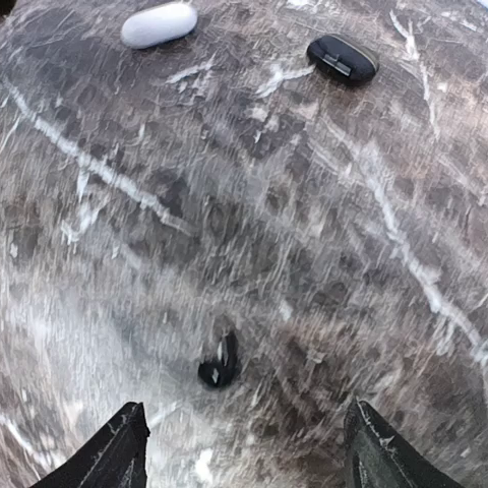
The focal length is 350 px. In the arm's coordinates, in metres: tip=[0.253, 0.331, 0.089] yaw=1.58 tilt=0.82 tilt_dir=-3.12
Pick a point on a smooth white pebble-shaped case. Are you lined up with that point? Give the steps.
Smooth white pebble-shaped case: at (165, 22)
Going straight down, the gripper lands at: (249, 401)
Offset right in the picture: about -0.067 m
Offset up in the picture: about 0.279 m
Picture right, in the arm's axes = (cos(yaw), sin(yaw)) = (cos(1.58), sin(1.58)) = (-0.009, 1.000)
Picture up, in the arm's axes = (-sin(yaw), cos(yaw)) = (-1.000, -0.009)
Move = offset right * picture right + offset up * picture up = -0.067 * (-0.009, 1.000) + 0.279 * (-1.000, -0.009) = (-0.278, -0.070) m
New position = tip + move = (0.253, 0.331) + (-0.278, -0.070) = (-0.025, 0.261) m
Distance to move = sqrt((-0.278)^2 + (-0.070)^2) = 0.287 m
Lined up (within 0.02 m)? 0.287 >= 0.02, so no
